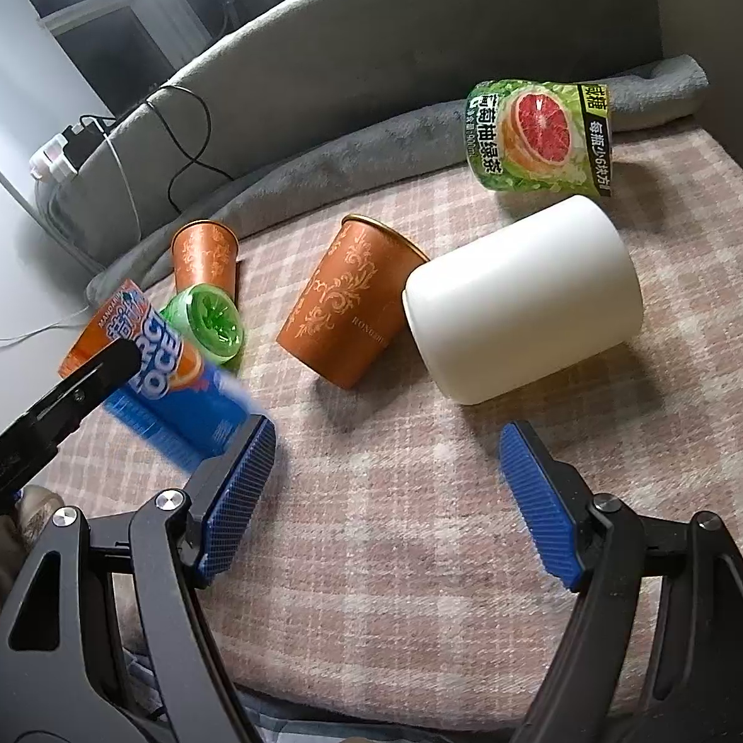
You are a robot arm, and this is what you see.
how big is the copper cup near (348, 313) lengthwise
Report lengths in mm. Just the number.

85

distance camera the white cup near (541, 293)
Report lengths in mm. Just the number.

142

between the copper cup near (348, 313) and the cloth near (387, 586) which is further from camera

copper cup

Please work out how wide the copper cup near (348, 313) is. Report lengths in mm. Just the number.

57

